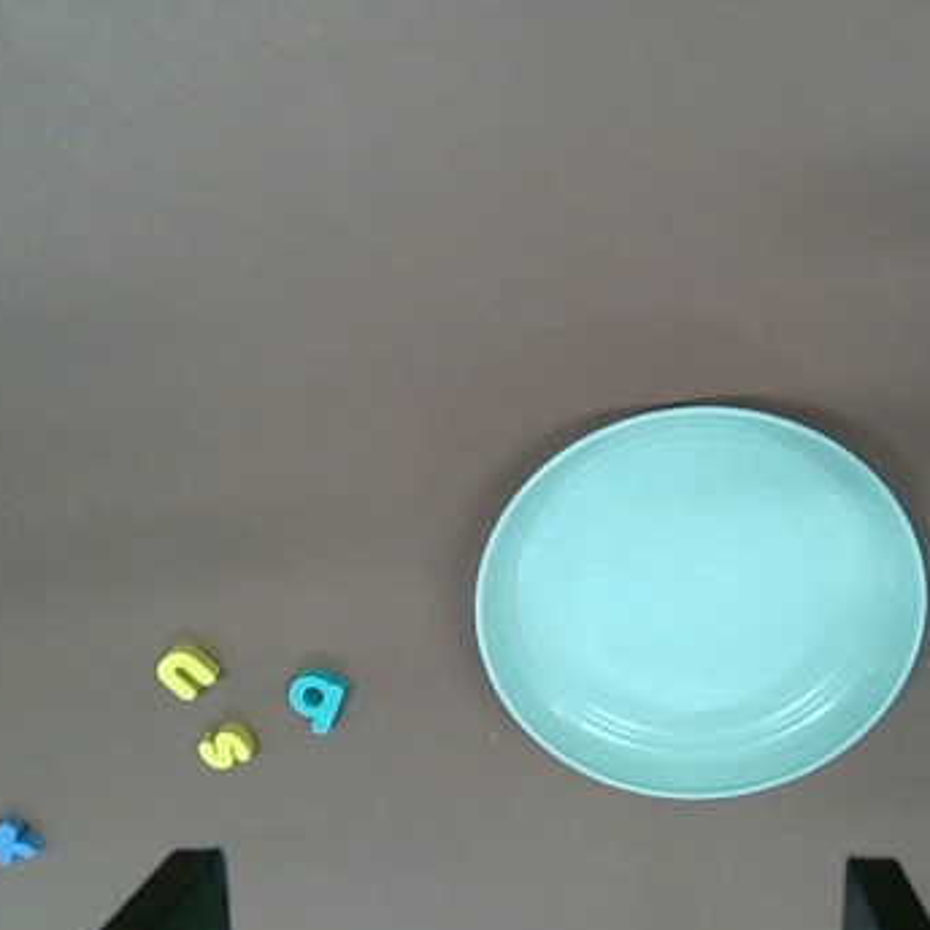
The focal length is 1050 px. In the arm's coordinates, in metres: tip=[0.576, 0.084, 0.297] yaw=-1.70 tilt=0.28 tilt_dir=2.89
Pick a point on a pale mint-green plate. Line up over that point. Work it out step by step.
Pale mint-green plate: pixel (701, 588)
Going straight down, the gripper lands at: (604, 367)
Error right in the picture ≈ 0.043 m
Error up in the picture ≈ -0.104 m
Picture right, in the arm's axes = (cos(yaw), sin(yaw)) = (cos(-1.70), sin(-1.70)) = (-0.129, -0.992)
Picture up, in the arm's axes = (-sin(yaw), cos(yaw)) = (0.992, -0.129)
Move = error right × picture right + error up × picture up = 0.043 × (-0.129, -0.992) + (-0.104) × (0.992, -0.129) = (-0.109, -0.029) m
Goal = tip + move = (0.576, 0.084) + (-0.109, -0.029) = (0.467, 0.055) m
Distance to move = √((-0.109)² + (-0.029)²) = 0.113 m
Lined up already (within 0.02 m)? 0.113 ≥ 0.02, so no
